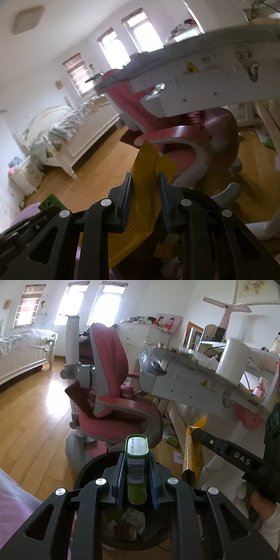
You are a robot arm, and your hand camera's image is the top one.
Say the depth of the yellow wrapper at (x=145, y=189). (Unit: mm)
117 mm
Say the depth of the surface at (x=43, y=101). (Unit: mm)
3006 mm
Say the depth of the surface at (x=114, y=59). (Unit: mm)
3334 mm
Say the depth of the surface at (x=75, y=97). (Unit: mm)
3768 mm
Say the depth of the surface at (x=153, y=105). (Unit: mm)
293 mm
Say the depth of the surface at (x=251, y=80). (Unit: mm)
151 mm
